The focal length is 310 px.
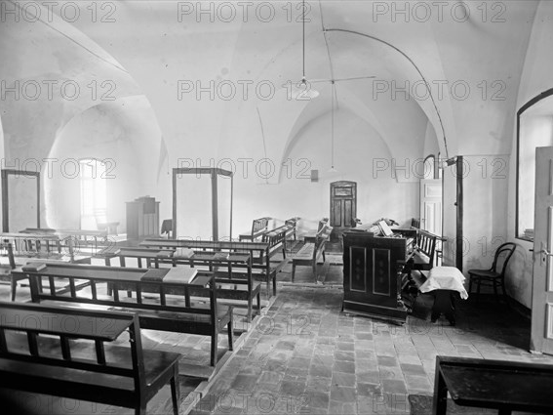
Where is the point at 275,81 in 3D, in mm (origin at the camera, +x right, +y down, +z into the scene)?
(-25, -2729, 6640)

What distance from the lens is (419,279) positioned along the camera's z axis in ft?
15.8

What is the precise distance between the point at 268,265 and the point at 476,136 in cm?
411

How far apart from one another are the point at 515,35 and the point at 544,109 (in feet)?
3.79

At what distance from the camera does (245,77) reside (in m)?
5.44

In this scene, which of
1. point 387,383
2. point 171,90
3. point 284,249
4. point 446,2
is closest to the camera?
point 387,383

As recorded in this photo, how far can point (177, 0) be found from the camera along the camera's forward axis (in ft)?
14.2

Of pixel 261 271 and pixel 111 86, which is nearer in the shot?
pixel 261 271

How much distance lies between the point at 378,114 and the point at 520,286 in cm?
679

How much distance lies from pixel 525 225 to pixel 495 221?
489 mm

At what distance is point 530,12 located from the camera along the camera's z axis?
4.00 metres

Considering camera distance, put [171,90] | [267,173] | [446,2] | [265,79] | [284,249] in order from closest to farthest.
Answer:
[446,2] → [171,90] → [265,79] → [284,249] → [267,173]

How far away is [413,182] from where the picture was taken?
1154 centimetres

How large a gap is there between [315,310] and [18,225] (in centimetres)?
379

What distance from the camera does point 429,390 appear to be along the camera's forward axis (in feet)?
8.57

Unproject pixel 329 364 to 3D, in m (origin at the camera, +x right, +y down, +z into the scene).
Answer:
(0.52, 1.56, 3.06)

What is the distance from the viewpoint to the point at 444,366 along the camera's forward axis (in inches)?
64.0

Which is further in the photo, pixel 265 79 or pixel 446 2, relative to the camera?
pixel 265 79

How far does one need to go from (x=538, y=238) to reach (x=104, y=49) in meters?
6.57

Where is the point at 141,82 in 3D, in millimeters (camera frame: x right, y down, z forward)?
(-2344, -2173, 5301)

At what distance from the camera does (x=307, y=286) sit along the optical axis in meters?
5.96

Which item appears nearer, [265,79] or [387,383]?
[387,383]

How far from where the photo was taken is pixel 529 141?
180 inches
